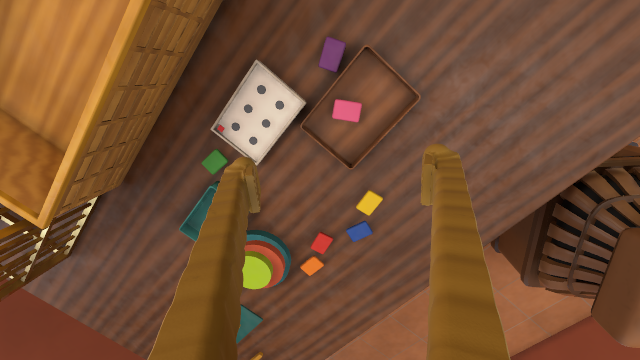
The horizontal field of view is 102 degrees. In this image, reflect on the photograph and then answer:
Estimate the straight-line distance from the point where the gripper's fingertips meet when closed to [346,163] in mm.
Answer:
396

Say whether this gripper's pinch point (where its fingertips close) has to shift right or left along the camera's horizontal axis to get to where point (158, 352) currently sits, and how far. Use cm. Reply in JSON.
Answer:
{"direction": "left", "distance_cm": 5.9}

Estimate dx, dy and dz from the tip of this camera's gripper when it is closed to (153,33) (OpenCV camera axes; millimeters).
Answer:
(-292, -236, 201)

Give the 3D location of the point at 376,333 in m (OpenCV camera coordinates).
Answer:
(0.392, 1.064, 1.811)

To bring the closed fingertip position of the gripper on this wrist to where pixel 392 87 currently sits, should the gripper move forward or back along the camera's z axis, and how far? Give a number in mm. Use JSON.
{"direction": "forward", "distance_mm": 335}

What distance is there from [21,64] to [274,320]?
37.82 inches

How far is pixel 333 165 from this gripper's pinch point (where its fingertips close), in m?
0.420

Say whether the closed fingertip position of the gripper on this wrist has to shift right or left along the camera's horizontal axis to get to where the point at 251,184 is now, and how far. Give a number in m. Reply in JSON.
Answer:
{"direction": "left", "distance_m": 0.068}

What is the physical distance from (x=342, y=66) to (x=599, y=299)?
1.091 meters

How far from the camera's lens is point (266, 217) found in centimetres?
72.7

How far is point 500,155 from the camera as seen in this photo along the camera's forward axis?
605 millimetres

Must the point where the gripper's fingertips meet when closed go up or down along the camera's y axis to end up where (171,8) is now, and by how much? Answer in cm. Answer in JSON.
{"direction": "up", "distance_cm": 27.4}

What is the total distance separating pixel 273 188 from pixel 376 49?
0.408 metres

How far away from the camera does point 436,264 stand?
0.093m

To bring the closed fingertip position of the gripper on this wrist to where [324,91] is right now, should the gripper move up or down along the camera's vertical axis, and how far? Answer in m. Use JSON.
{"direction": "up", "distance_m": 0.193}

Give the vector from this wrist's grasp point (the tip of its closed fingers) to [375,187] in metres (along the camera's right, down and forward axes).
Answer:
(0.125, 0.026, 0.430)

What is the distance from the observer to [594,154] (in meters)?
0.585

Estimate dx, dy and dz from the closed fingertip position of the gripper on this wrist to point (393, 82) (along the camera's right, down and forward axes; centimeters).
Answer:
(14.3, -20.4, 33.1)

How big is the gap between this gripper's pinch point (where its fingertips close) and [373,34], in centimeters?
43.4

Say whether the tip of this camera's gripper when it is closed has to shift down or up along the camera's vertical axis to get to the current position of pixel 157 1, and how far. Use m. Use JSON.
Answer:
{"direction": "up", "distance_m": 0.263}
